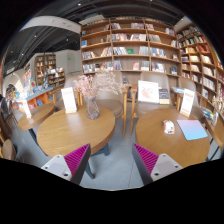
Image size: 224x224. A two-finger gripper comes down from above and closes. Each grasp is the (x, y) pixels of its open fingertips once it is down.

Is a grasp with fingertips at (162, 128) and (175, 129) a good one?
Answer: Yes

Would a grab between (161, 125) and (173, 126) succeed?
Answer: Yes

